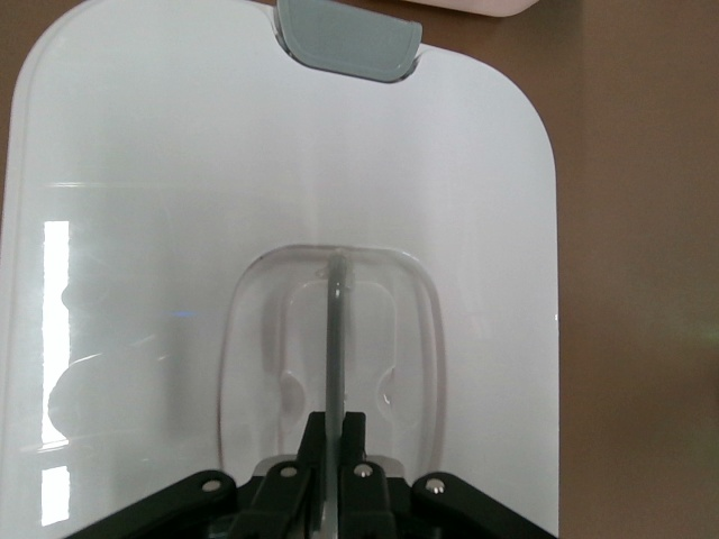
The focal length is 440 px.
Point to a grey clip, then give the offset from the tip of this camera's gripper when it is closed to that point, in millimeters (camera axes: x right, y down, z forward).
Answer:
(349,39), offset (3, -193, 76)

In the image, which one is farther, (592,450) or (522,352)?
(592,450)

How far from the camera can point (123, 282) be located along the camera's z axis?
201 millimetres

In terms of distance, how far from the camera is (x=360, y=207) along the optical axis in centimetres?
24.1

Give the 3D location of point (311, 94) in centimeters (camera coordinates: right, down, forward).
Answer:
(-2.8, -9.9, 23.9)

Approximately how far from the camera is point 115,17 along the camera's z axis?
205 millimetres

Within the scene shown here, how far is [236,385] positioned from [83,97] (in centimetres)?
15.2

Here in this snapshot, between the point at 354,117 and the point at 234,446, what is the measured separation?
18.5cm

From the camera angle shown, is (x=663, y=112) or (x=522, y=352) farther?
(x=663, y=112)

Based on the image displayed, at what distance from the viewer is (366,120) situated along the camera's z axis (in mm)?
248

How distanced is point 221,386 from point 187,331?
32mm

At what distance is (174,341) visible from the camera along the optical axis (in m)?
0.207

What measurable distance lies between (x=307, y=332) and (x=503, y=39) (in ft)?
1.013

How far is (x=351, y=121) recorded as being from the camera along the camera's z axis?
0.245 metres

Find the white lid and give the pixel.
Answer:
[147, 225]

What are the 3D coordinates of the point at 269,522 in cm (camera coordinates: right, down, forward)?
(-1.9, 5.2, 9.0)

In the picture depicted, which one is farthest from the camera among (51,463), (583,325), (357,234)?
(583,325)

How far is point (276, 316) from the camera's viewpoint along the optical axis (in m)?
0.219

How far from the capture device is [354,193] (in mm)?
241
